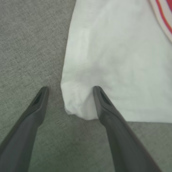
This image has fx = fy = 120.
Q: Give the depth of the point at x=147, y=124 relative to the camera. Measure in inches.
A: Somewhere near 4 in.
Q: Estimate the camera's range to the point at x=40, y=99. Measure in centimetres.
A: It's about 8 cm away.
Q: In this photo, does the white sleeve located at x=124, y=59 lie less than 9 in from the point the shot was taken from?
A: Yes
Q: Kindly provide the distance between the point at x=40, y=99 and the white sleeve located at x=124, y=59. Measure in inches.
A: ~3 in
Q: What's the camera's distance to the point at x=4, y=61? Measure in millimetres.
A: It's 87 mm away.
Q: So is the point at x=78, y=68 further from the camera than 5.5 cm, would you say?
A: Yes
